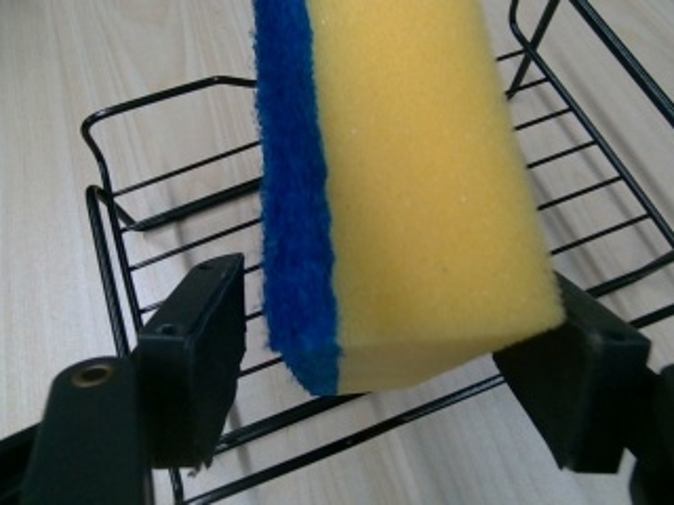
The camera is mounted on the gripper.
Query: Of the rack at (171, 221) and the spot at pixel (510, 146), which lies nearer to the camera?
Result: the spot at pixel (510, 146)
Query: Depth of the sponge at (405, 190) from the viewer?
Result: 6 cm
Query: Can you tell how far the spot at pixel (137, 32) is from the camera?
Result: 27 cm
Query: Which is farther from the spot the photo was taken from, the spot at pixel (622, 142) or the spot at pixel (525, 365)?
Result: the spot at pixel (622, 142)
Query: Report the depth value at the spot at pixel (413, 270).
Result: 6 cm
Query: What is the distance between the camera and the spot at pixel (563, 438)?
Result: 7 cm
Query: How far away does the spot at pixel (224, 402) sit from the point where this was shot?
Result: 8 cm
